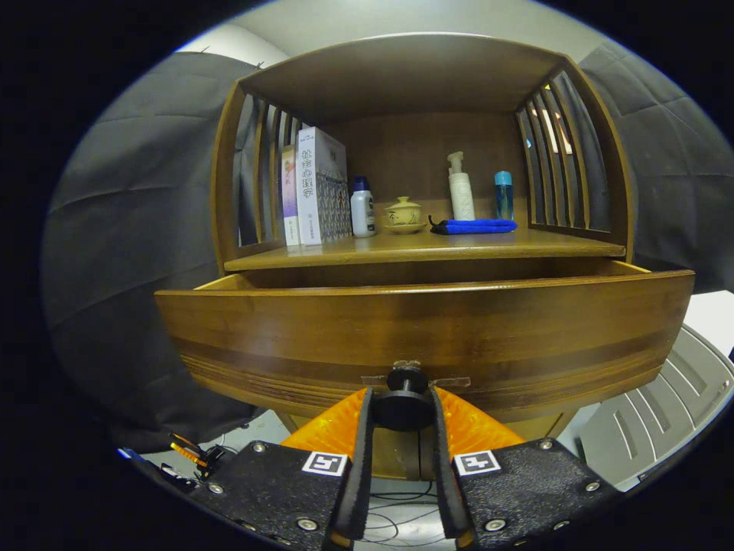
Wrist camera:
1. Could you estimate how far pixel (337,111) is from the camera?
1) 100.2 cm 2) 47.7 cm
2)
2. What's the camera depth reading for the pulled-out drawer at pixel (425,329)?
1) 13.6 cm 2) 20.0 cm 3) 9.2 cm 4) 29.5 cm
1)
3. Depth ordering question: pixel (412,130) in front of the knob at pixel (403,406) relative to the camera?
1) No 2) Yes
1)
